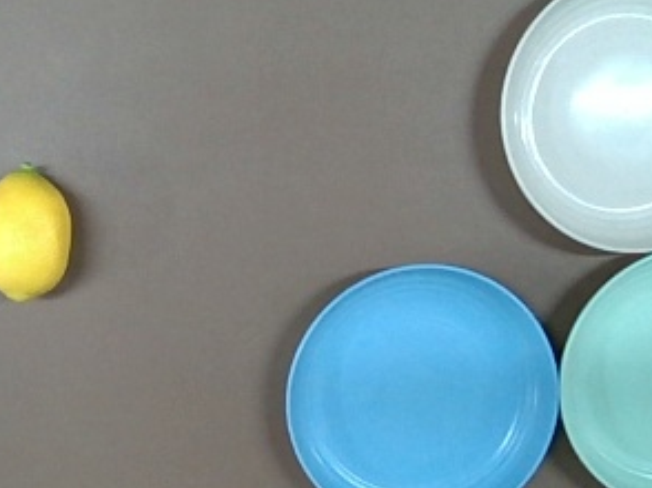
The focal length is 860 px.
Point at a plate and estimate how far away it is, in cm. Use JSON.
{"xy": [424, 378], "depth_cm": 63.3}
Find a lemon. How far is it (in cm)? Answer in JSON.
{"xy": [25, 222], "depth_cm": 56.5}
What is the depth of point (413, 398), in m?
0.635
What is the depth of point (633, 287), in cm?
62.0
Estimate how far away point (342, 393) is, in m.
0.633
